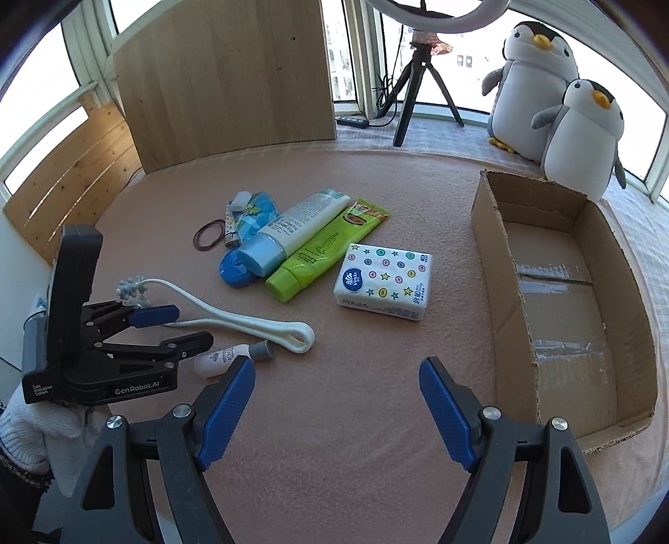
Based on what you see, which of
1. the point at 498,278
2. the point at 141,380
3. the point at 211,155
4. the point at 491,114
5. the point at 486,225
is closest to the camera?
the point at 141,380

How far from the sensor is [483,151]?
1.146 ft

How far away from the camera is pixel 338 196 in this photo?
28.4 cm

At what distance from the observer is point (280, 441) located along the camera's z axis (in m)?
0.171

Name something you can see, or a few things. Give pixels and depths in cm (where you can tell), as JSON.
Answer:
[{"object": "cardboard box", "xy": [586, 268]}, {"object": "tripod", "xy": [418, 84], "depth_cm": 30.4}, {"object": "bottle", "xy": [230, 357]}]

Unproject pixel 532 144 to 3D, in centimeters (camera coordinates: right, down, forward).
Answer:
(34.0, -25.3, 29.4)

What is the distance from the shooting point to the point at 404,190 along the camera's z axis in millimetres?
302

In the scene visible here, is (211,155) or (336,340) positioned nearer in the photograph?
(336,340)

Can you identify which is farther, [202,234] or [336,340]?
[202,234]

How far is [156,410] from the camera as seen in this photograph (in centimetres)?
19.1

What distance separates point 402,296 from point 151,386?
0.634ft

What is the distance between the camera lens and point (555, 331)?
0.174 m

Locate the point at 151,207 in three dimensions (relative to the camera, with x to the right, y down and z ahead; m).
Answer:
(-0.371, -0.166, 0.402)

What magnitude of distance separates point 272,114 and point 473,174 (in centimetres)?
36.1

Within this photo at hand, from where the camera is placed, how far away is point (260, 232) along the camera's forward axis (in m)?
0.241

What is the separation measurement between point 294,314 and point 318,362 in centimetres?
5.1

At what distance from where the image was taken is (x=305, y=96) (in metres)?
0.353

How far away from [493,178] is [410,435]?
253 millimetres
